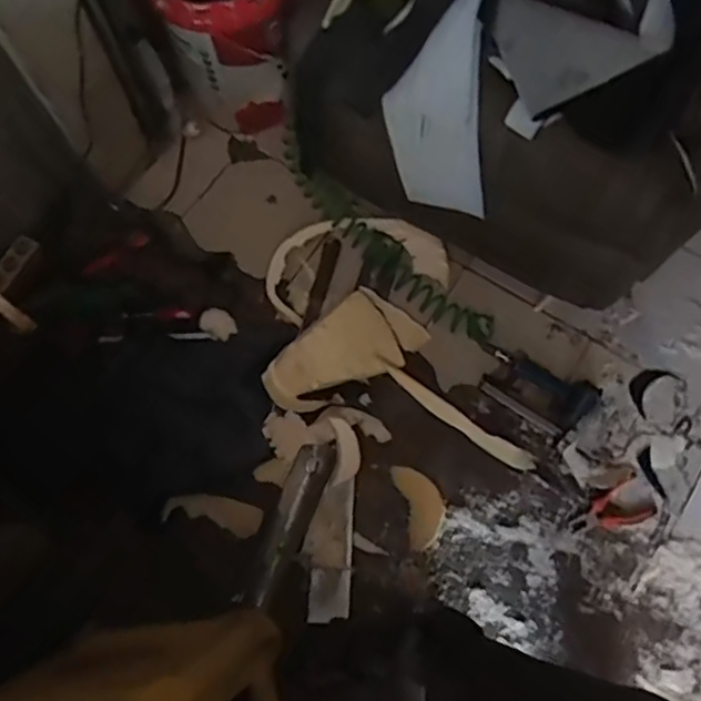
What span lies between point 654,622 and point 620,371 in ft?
1.544

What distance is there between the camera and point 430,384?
1.278m

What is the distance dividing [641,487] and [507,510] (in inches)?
9.99

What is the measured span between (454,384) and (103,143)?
0.843 meters

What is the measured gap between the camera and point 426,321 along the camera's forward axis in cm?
130.0

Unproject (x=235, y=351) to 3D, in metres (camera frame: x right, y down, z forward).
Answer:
(-0.226, 0.001, 1.268)

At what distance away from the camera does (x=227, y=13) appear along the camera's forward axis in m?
1.151

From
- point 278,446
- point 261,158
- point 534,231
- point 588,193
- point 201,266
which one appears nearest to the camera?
point 588,193

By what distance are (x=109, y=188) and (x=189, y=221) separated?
0.573 ft

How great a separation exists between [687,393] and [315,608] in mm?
824

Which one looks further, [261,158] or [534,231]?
[261,158]

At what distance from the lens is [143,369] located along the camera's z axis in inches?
48.71

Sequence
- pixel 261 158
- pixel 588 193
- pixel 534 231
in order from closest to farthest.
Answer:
pixel 588 193
pixel 534 231
pixel 261 158

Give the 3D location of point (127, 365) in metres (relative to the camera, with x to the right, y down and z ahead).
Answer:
(-0.434, 0.029, 1.250)

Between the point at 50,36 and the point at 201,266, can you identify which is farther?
the point at 201,266

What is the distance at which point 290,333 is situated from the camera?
1279 mm

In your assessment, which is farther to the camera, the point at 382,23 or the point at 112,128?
the point at 112,128

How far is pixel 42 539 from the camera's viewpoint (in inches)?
44.93

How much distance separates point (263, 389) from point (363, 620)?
1.482 ft

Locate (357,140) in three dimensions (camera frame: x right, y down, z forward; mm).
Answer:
(13, -366, 1122)

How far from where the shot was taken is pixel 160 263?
1342 millimetres

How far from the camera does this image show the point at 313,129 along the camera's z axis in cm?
115.7

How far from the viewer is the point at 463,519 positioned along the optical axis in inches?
46.99
